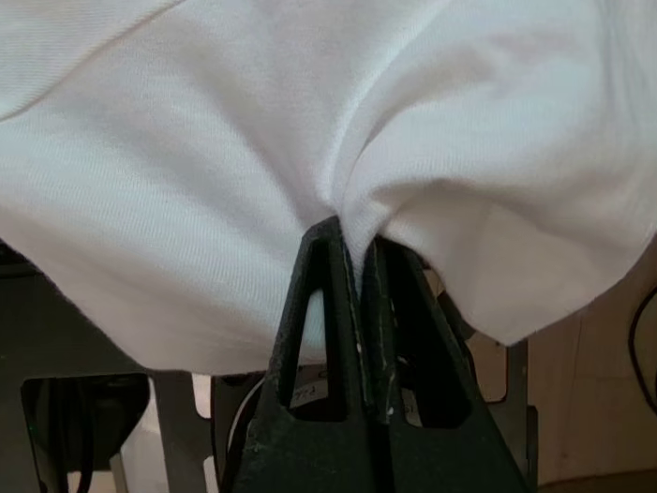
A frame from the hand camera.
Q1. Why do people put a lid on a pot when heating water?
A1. A lid traps heat and steam, so the water boils faster.

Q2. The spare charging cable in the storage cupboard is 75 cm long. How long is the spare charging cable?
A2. 75 cm.

Q3. how far away is the garment @ (260, 107) from the surface at (362, 7)
Reply in plain English.
A3. The vector from the surface at (362, 7) to the garment @ (260, 107) has a length of 0.034 m.

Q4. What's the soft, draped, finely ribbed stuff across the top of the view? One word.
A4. Fabric

Q5. Would you say the garment @ (260, 107) or the surface at (511, 148) is farther from the camera? Reply in plain English.
A5. Of the garment @ (260, 107) and the surface at (511, 148), the more distant from the viewpoint is the garment @ (260, 107).

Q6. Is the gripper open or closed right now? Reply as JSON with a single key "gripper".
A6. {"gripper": "closed"}

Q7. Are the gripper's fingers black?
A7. Yes, the gripper's fingers are black.

